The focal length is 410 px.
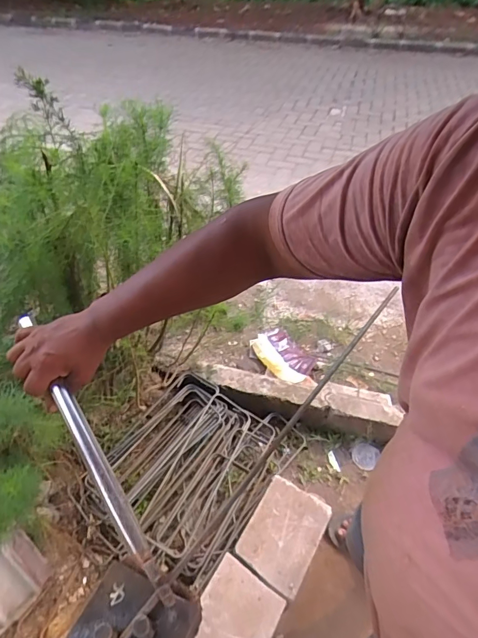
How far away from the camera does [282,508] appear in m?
1.213

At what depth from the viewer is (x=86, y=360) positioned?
0.494m

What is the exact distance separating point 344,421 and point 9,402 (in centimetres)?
105.1

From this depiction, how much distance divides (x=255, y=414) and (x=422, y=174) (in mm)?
1265

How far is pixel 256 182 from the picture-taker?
2.567m

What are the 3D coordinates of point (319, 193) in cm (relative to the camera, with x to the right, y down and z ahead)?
(7.1, -11.0, 36.3)

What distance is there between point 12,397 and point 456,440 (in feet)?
2.212

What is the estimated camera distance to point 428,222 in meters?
0.274

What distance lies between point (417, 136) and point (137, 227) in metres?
0.655

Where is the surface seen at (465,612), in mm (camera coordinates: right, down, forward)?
(150, 194, 275)

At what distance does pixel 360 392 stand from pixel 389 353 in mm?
245

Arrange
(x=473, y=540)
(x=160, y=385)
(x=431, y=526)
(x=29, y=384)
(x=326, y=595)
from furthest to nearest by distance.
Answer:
(x=160, y=385)
(x=326, y=595)
(x=29, y=384)
(x=431, y=526)
(x=473, y=540)

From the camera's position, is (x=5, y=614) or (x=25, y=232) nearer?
(x=25, y=232)

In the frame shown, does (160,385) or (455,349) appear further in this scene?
(160,385)

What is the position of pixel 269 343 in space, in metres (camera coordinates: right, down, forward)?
(0.126, 0.099, 1.701)

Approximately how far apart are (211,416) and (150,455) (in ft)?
0.777

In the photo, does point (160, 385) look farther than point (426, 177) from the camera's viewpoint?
Yes

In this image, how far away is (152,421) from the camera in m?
1.378

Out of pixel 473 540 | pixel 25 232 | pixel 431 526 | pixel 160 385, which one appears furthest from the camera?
pixel 160 385

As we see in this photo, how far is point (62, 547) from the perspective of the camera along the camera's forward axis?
44.80 inches

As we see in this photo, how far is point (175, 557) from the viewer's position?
1.169m

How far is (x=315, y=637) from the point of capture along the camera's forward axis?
1.095m

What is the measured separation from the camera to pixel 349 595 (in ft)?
3.742
